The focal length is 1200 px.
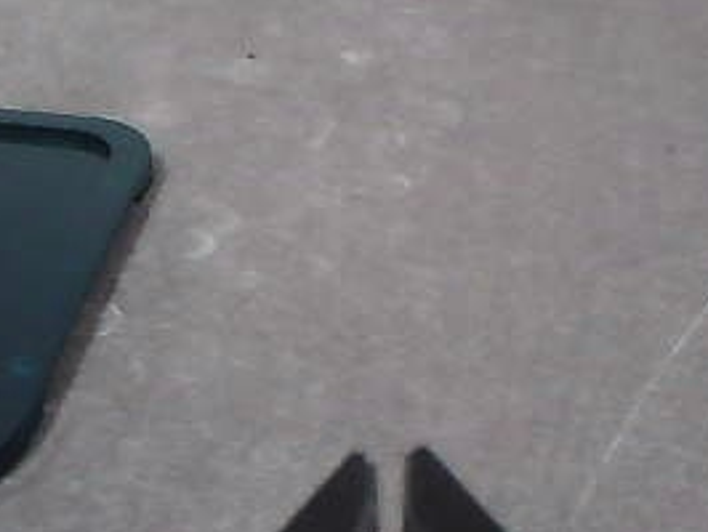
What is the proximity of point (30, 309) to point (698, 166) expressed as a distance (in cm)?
23.0

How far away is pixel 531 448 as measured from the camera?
0.970 feet

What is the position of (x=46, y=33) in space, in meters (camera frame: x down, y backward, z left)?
(-0.090, -0.460, 0.118)

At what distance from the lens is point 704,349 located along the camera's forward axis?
13.05 inches

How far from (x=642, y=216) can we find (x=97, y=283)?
17.2 centimetres

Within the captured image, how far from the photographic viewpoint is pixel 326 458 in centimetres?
28.8

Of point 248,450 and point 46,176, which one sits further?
point 46,176

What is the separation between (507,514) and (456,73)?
222 millimetres

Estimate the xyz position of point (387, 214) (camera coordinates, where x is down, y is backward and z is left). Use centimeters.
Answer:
(-1.6, -37.4, -1.0)

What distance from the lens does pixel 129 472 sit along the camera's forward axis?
281 mm

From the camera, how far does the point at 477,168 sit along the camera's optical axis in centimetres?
40.1

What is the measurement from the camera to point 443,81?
0.450 m

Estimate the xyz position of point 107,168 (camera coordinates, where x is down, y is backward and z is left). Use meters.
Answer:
(-0.030, -0.373, 0.076)

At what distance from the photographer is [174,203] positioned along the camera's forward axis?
0.372m

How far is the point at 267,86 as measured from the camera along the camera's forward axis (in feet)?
1.436

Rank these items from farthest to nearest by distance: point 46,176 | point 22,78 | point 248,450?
point 22,78 → point 46,176 → point 248,450

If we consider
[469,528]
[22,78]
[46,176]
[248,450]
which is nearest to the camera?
[469,528]

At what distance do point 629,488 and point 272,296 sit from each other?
11.1cm

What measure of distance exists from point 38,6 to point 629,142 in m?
0.237

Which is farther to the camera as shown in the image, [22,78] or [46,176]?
[22,78]

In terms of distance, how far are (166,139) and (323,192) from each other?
2.35 inches

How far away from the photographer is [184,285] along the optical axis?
33.8 cm

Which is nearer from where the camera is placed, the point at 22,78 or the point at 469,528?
the point at 469,528
